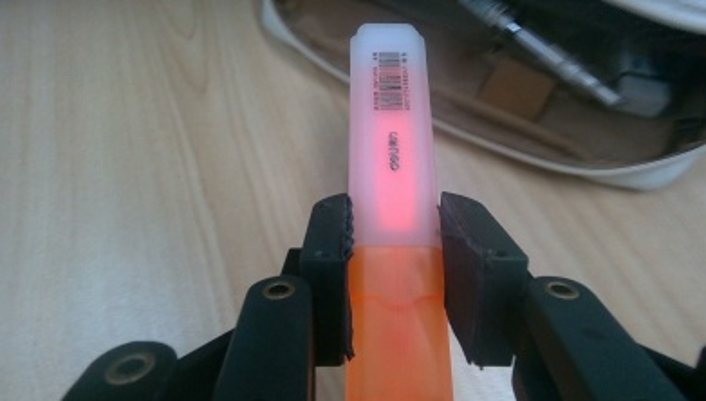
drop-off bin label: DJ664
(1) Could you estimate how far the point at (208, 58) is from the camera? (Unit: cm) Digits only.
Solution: 19.6
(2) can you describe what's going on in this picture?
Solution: a black gripper is holding a highlighter with a translucent pinkish body and an orange end over a light wood-grain surface. behind it, at the top right, there's a pouch with a pale rim and a few things inside, including a silvery pen-like item.
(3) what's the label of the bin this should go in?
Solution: bin DJ664
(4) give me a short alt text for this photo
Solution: a black two-jaw gripper holds a pink and orange highlighter above a light wood-grain surface, with a pouch behind it.
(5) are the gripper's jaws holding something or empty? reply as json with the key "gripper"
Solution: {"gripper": "holding something"}
